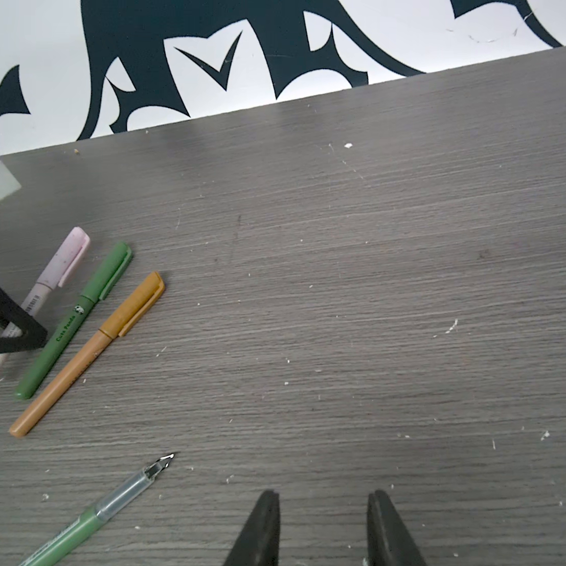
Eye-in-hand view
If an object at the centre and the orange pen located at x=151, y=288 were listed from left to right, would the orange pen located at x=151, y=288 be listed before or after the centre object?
before
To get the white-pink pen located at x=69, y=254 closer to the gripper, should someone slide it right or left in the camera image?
right
